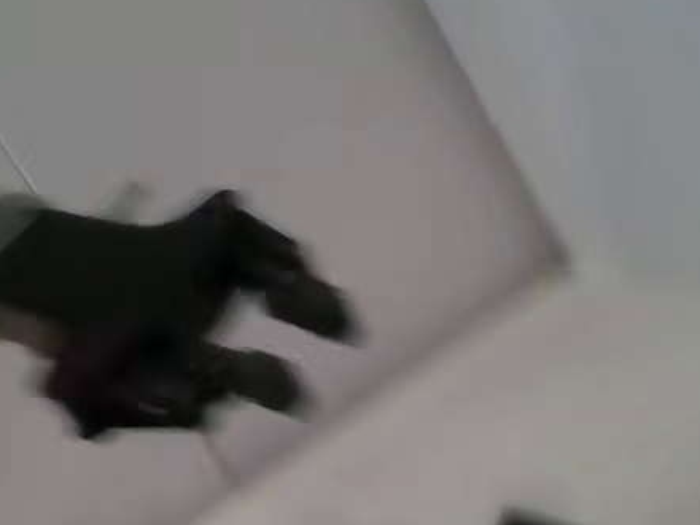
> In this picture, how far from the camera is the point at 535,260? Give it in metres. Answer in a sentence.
The point at 535,260 is at a depth of 0.955 metres.
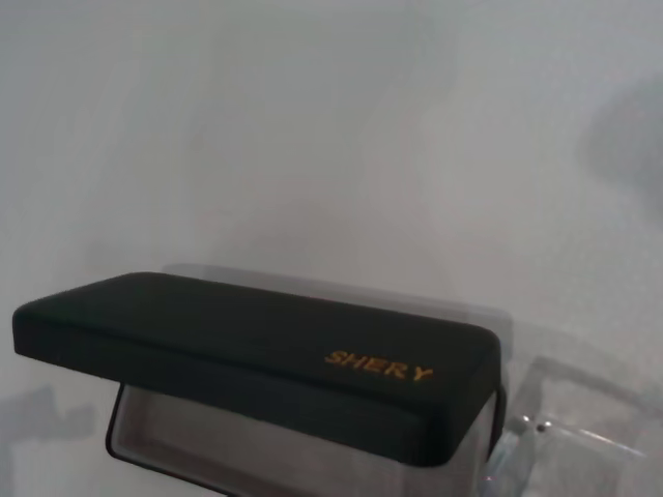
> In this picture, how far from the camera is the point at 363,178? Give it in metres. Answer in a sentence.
The point at 363,178 is at a depth of 0.266 metres.
